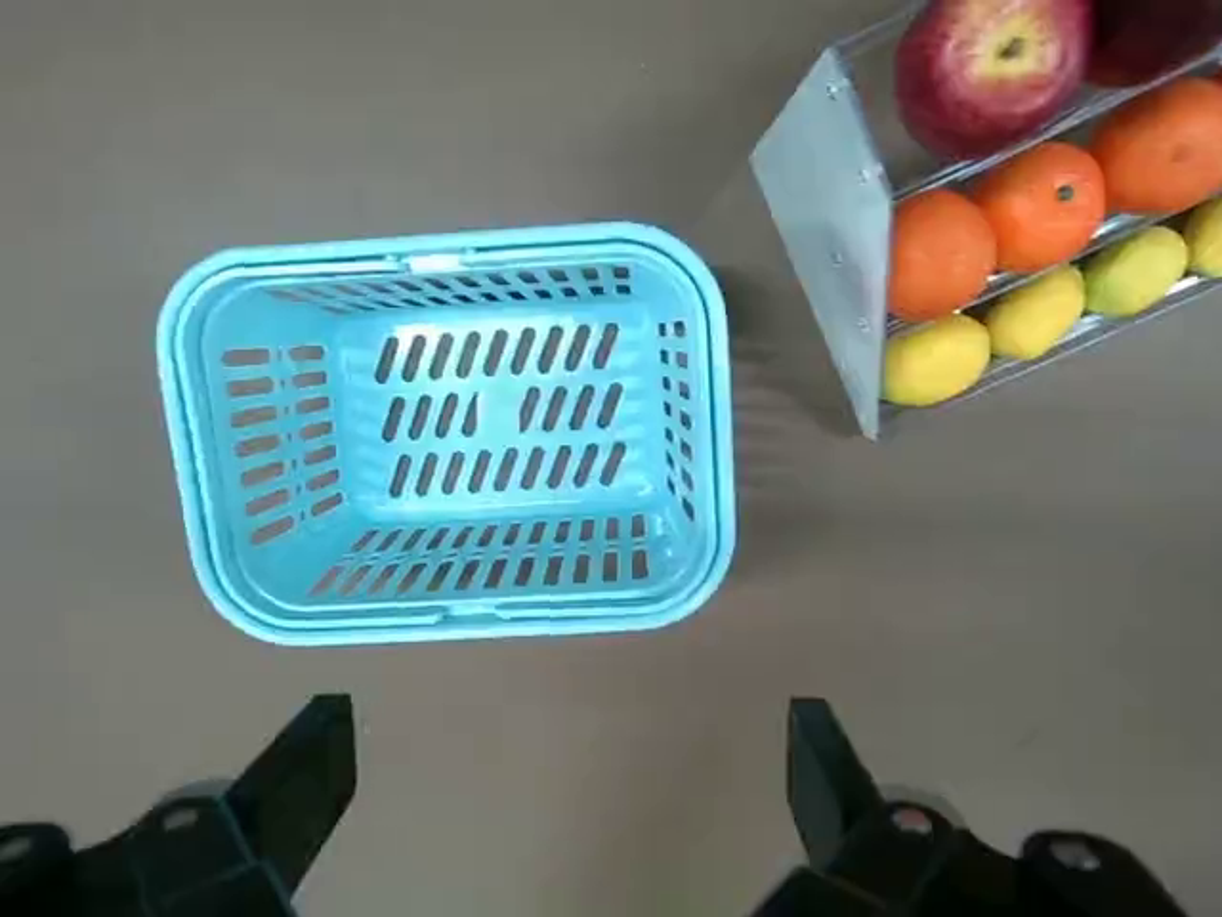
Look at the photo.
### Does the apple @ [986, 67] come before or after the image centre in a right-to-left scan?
before

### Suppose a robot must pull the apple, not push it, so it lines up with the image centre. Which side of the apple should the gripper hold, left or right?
left

